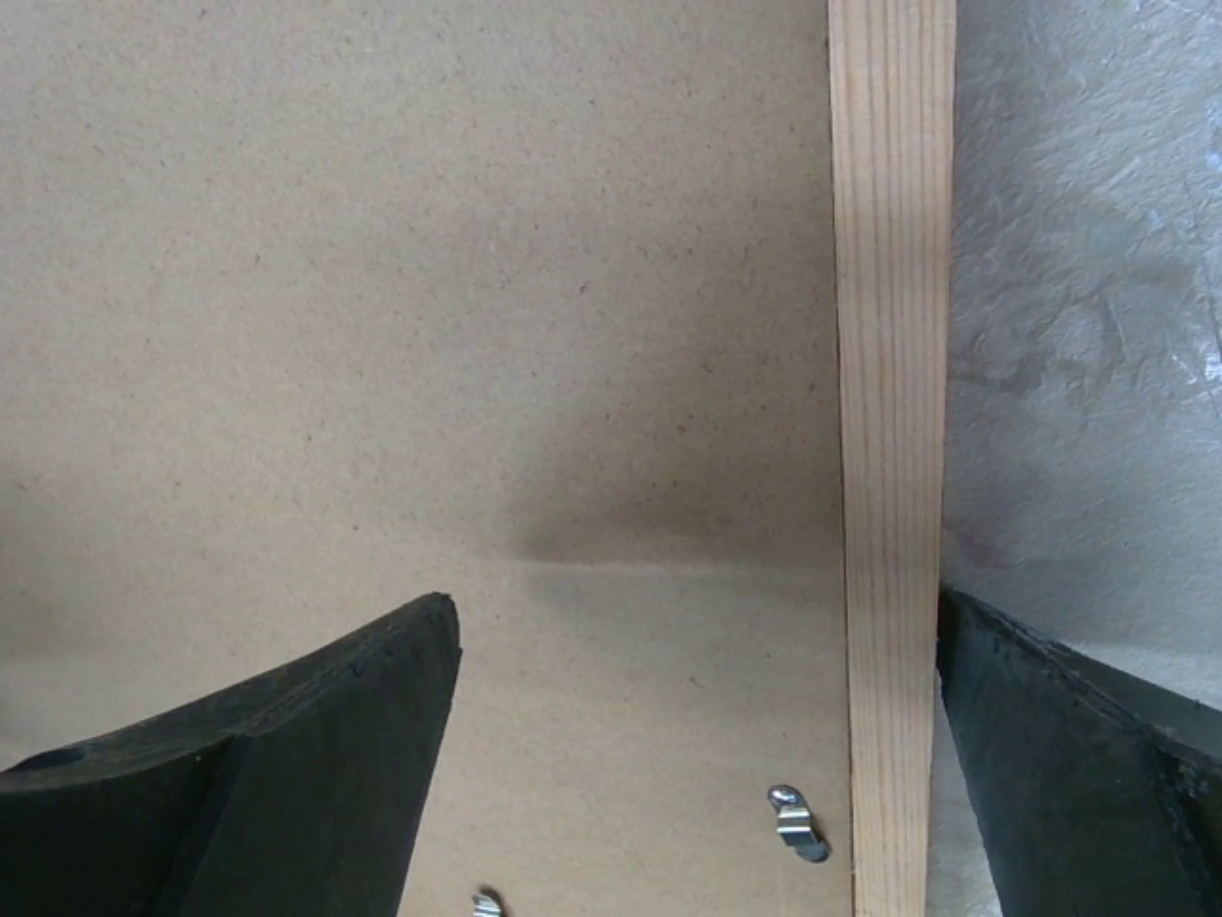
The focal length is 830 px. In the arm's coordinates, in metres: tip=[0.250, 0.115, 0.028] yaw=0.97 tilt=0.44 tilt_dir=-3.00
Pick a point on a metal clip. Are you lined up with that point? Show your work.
Metal clip: pixel (799, 835)
Spot straight below the gripper: (711, 584)
Gap right in the picture ≈ 0.021 m
Gap up in the picture ≈ -0.066 m
Picture right, in the arm's axes = (cos(yaw), sin(yaw)) = (cos(0.97), sin(0.97)) = (0.565, 0.825)
Picture up, in the arm's axes = (-sin(yaw), cos(yaw)) = (-0.825, 0.565)
Move = gap right × picture right + gap up × picture up = 0.021 × (0.565, 0.825) + (-0.066) × (-0.825, 0.565) = (0.066, -0.020) m
Goal = tip + move = (0.250, 0.115) + (0.066, -0.020) = (0.316, 0.095) m
Length of the move = √(0.066² + (-0.020)²) = 0.069 m
Lined up (within 0.02 m)? 0.069 ≥ 0.02, so no
